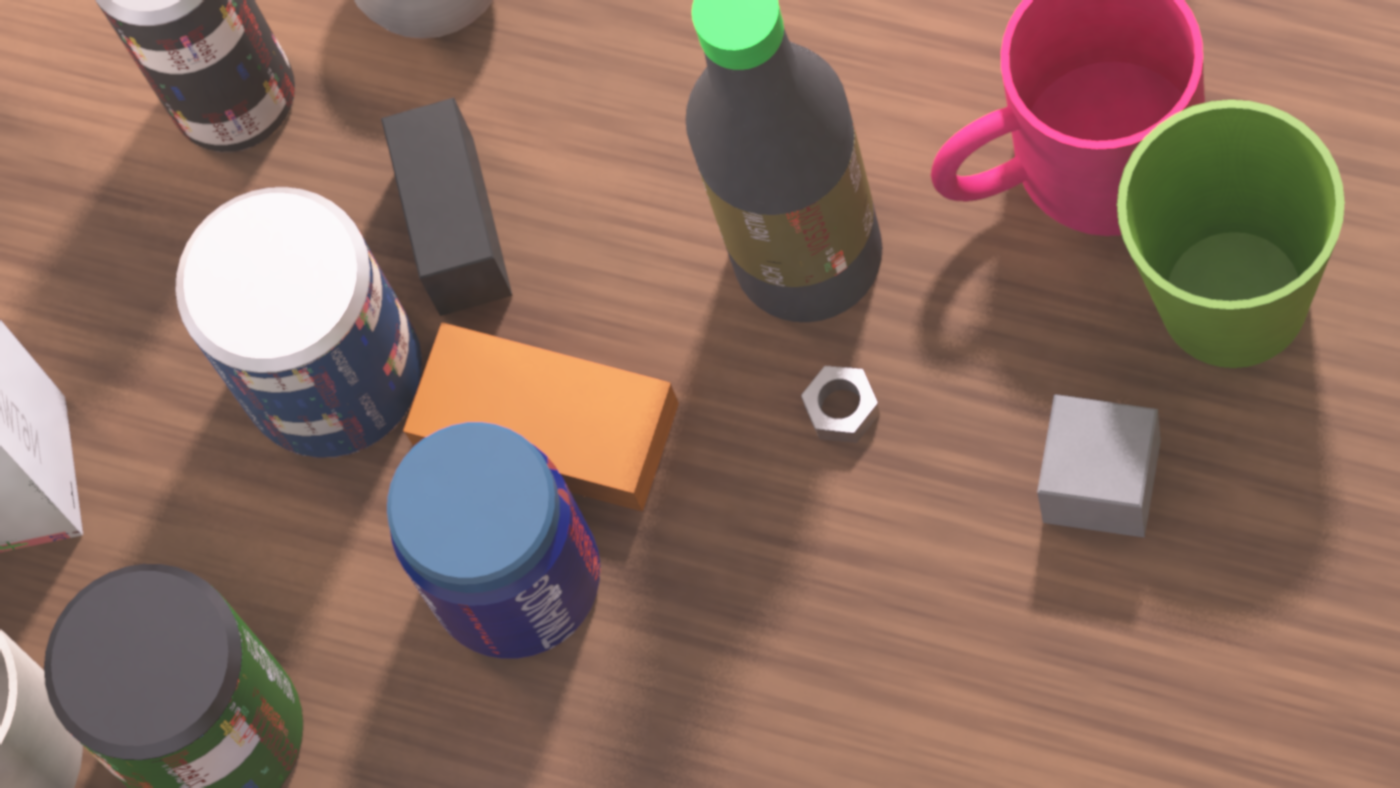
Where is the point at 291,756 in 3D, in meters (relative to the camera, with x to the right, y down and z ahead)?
(-0.157, 0.139, 1.596)

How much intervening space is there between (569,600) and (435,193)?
17.5cm

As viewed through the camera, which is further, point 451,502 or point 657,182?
point 657,182

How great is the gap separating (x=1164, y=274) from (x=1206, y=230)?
0.99 inches

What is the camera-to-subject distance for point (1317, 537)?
158.4 cm

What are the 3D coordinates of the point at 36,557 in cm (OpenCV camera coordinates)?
(-26.3, 6.5, 165.0)

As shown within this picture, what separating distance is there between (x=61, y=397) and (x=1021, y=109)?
0.404 metres

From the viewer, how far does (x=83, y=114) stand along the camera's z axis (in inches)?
67.39

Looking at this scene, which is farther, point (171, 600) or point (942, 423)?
point (942, 423)

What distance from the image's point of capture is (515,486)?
5.011 feet

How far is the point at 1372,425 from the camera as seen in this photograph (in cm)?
159.5

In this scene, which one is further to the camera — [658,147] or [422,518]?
[658,147]

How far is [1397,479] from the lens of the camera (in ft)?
5.206

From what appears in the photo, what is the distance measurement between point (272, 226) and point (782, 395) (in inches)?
8.43

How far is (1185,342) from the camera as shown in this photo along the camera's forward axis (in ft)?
5.234

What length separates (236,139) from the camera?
5.516 feet

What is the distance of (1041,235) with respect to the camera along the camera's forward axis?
1639mm
